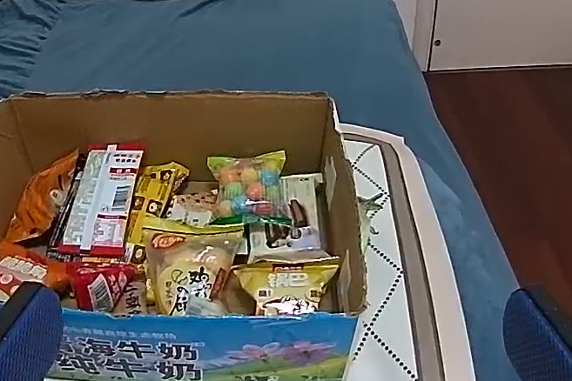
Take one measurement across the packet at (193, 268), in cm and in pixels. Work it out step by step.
Physical size ≈ 6.9 cm
Edges: (146, 266), (230, 270)
Apparent size = √((230 − 146)² + (270 − 266)²) = 84 px
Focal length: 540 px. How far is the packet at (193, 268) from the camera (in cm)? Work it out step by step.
Depth = focal length × physical size ÷ apparent size = 540 × 6.9 ÷ 84 = 44.4 cm
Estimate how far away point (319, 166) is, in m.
0.550
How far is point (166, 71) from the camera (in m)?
1.329
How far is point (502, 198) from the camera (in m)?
1.535
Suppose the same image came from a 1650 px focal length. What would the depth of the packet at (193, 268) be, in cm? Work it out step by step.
Depth = focal length × physical size ÷ apparent size = 1650 × 6.9 ÷ 84 = 135.5 cm
